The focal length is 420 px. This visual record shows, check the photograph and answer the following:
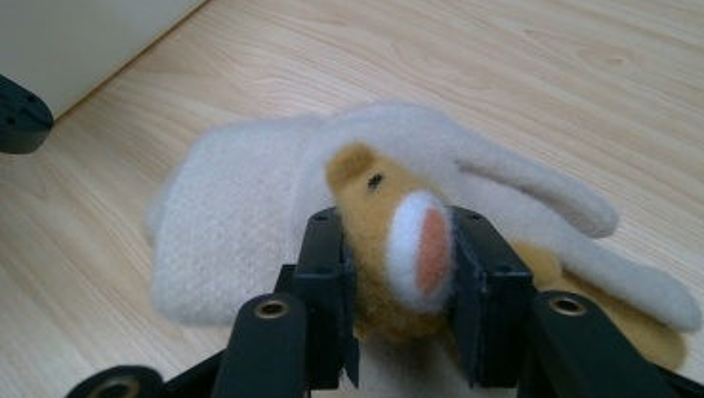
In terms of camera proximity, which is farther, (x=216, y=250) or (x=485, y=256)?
(x=216, y=250)

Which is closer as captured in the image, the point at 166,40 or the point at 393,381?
the point at 393,381

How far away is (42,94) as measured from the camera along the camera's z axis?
0.288 metres

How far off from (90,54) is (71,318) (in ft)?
0.617

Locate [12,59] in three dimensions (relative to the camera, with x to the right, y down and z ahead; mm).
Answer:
(-214, -88, 266)

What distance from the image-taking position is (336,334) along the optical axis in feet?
0.239

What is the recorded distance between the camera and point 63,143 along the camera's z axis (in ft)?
0.957

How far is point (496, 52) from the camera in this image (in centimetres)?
28.8

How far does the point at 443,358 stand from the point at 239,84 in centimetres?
25.8

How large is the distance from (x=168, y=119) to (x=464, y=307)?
0.270 meters

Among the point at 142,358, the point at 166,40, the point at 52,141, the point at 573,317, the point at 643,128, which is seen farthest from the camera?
the point at 166,40

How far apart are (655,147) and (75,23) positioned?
0.376 meters

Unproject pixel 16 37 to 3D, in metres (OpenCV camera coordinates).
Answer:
(-0.209, -0.101, 0.262)

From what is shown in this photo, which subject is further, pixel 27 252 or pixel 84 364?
pixel 27 252

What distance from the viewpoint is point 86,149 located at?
0.287 metres

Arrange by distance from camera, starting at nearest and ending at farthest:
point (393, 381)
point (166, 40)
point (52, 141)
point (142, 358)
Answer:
point (393, 381) < point (142, 358) < point (52, 141) < point (166, 40)

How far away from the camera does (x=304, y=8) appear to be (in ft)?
1.105

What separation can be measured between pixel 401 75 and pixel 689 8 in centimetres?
20.5

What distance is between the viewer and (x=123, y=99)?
0.307m

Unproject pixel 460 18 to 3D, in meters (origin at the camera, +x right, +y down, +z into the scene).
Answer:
(0.081, -0.134, 0.310)

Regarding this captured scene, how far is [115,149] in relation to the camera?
28.3 cm

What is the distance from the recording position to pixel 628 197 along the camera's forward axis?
0.224 m

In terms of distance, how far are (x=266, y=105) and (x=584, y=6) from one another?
24.0 cm
